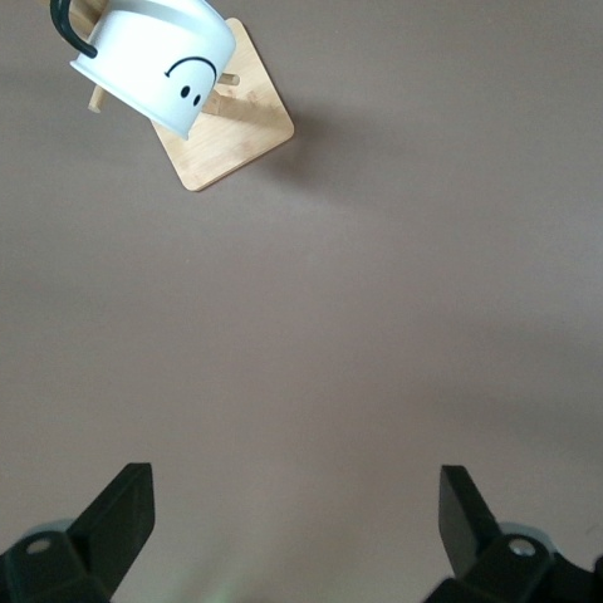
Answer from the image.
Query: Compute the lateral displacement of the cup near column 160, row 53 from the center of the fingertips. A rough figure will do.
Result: 0.10 m left, roughly.
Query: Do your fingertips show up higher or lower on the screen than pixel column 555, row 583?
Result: The fingertips are higher in the frame.
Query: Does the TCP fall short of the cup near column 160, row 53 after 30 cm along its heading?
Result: no
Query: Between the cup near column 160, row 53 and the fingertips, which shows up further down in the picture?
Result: The fingertips are further down in the picture.
